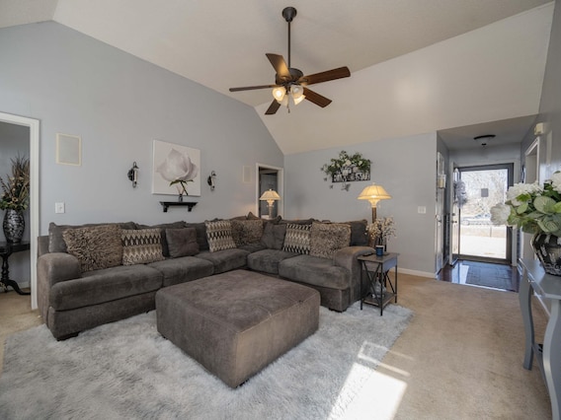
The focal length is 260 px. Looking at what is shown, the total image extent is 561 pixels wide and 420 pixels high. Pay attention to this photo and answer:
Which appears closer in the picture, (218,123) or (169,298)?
(169,298)

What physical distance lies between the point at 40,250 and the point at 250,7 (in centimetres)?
331

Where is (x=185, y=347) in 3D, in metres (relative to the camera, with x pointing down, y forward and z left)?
(1.02, 1.90, 0.71)

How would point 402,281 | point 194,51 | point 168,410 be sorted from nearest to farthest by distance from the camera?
point 168,410, point 194,51, point 402,281

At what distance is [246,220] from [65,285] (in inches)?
108

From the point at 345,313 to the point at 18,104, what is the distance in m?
4.10

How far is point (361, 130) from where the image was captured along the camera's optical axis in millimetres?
4929

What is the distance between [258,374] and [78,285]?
172cm

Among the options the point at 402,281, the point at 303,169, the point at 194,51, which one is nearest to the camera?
the point at 194,51

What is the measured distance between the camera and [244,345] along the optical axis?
5.23ft

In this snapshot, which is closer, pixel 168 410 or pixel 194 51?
pixel 168 410

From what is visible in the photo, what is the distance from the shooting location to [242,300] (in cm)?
193

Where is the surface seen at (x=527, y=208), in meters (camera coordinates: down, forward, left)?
(-0.01, 1.46, -1.31)

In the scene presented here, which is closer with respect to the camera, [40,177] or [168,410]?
[168,410]

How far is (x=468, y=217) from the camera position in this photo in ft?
21.6

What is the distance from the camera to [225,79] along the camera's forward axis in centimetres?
411

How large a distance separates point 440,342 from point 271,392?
159 cm

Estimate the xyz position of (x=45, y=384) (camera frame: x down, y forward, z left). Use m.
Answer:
(1.11, 1.58, 1.50)

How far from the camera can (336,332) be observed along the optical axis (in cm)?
237

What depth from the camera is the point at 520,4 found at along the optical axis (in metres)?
2.68

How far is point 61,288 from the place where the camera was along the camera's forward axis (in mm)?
2096

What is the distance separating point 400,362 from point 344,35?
334cm

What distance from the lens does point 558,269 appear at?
60.3 inches
